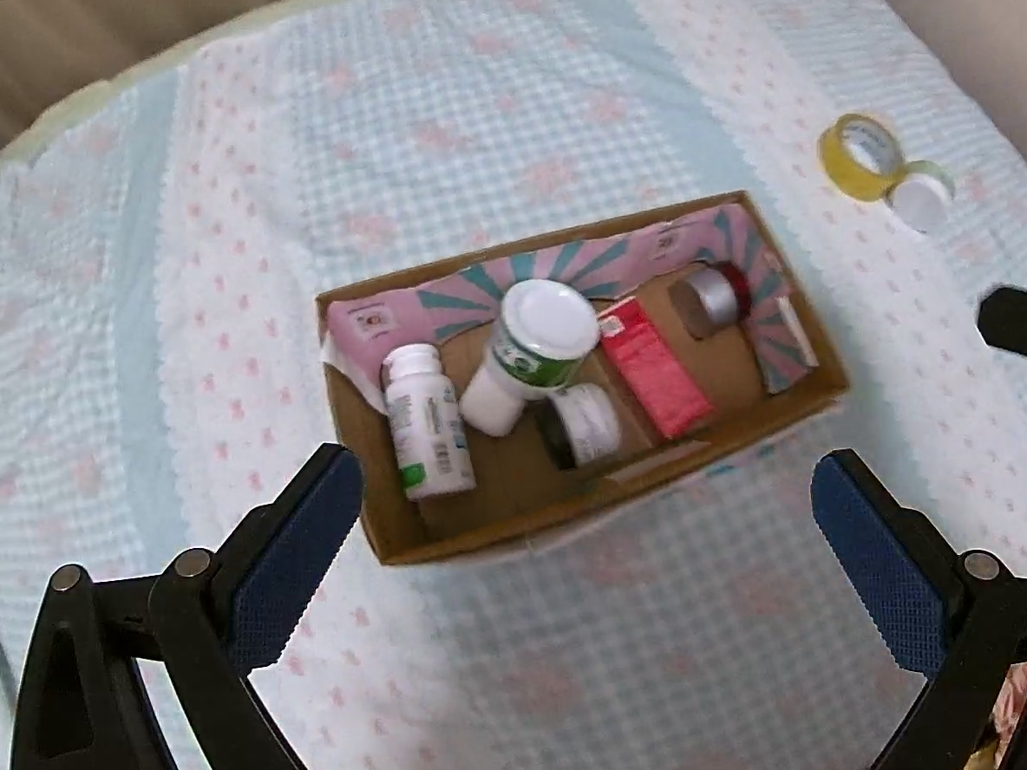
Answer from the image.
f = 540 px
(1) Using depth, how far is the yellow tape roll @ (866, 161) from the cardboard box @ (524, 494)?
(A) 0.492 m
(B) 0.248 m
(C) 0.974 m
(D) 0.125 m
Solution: A
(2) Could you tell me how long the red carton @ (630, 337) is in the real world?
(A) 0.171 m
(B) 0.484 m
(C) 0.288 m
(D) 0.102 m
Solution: D
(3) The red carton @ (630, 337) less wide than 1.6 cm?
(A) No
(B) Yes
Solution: A
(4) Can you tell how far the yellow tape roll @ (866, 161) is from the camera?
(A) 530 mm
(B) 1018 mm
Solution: A
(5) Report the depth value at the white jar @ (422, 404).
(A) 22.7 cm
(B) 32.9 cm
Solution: B
